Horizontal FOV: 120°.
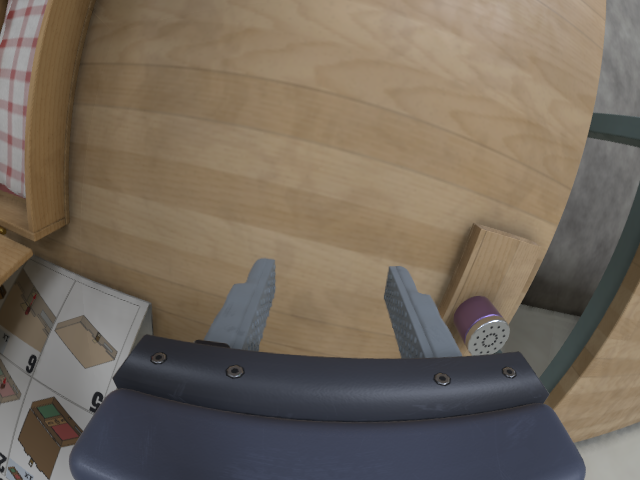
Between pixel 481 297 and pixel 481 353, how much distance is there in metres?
0.054

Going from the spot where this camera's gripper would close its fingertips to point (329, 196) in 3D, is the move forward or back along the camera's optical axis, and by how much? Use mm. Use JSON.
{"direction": "forward", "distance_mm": 91}

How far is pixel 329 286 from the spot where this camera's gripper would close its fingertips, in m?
0.125

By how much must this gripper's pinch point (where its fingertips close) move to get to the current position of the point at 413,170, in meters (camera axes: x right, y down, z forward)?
(0.072, -0.079, 0.081)

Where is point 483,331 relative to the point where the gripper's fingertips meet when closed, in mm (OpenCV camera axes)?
(135, 58, 67)

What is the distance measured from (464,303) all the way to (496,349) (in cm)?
5.5

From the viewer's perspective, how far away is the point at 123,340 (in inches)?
10.37

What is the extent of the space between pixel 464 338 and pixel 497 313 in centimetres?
3.8

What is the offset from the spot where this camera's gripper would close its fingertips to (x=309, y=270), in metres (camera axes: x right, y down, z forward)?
(-0.016, 0.007, 0.117)

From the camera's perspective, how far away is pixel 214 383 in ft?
0.202

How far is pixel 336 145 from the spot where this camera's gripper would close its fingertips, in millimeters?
123

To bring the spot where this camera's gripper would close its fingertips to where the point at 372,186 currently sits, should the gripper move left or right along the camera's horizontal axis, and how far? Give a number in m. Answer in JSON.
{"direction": "right", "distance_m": 0.038}

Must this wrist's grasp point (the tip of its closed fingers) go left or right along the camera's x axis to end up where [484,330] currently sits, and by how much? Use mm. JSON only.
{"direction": "right", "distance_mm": 136}

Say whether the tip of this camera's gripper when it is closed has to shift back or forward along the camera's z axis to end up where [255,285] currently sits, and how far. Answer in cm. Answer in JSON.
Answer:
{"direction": "back", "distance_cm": 3.3}

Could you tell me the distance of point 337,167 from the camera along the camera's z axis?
0.245 m

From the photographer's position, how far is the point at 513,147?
0.230 meters

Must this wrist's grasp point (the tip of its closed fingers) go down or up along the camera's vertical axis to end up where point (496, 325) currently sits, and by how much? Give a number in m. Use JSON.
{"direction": "down", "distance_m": 0.053}

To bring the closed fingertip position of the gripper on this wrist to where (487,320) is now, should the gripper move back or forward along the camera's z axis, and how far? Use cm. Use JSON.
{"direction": "forward", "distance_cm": 6.7}

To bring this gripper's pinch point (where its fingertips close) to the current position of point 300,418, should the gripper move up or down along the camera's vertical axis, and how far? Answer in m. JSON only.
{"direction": "down", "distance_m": 0.017}

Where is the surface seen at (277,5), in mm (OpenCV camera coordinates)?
(-34, -190, 195)
